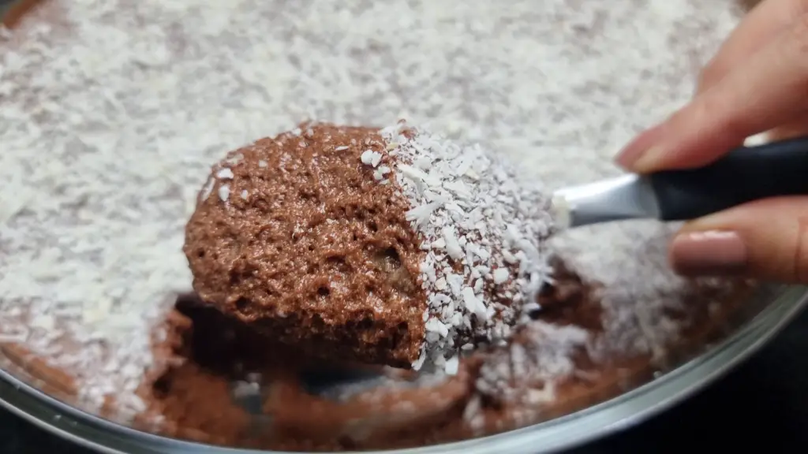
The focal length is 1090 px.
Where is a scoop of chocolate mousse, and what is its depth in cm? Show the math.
Position in the image: (368, 242)
Opposite edges: (188, 226), (543, 258)
Size in pixels = sqrt((543 - 188)**2 + (258 - 226)**2) = 356 px
Physical size ~ 7.3 cm
Depth = focal length * physical size / size in pixels = 1090 * 7.3 / 356 = 22.4 cm
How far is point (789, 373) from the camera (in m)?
0.292
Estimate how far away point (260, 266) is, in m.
0.221
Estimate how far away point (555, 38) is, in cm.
30.2
